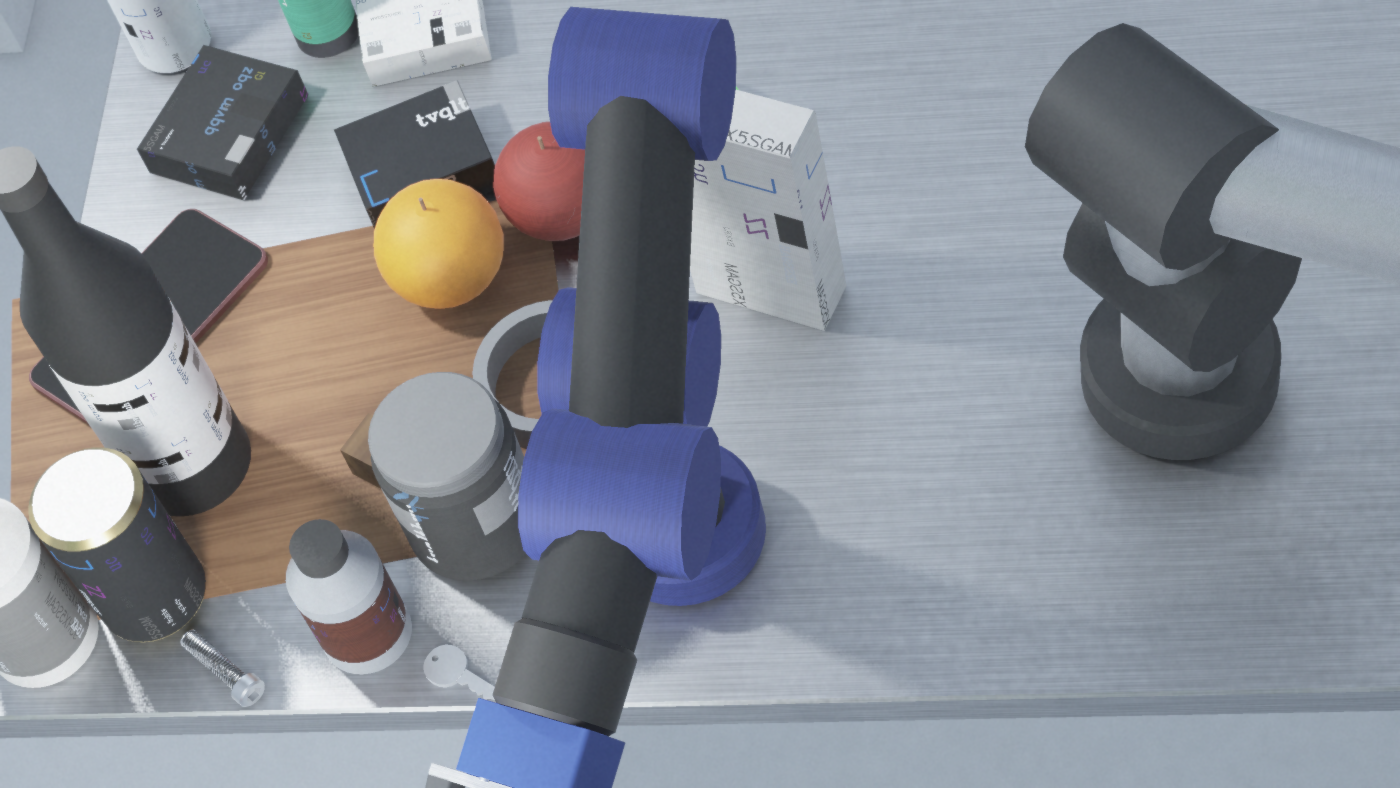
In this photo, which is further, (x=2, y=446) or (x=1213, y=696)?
(x=2, y=446)

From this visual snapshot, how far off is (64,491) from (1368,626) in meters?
0.72

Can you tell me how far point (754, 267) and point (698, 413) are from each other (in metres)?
0.22

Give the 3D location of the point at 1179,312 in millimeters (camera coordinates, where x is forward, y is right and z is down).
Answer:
(1365, 253, -43)

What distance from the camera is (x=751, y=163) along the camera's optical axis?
1442 mm

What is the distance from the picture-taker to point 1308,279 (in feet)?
5.04

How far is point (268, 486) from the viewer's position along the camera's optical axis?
1.57 meters

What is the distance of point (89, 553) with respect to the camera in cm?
142.6

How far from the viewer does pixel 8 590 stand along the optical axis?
1.43 metres

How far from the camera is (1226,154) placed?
1.25m

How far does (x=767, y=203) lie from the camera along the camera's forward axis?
1471 mm

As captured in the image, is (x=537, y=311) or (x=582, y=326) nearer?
(x=582, y=326)

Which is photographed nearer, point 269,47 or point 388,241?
point 388,241

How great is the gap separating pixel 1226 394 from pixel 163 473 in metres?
0.62

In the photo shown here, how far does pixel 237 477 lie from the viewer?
61.65 inches

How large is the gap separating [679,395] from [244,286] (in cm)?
49.9

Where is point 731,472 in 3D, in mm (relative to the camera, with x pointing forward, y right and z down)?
(1485, 18, 45)

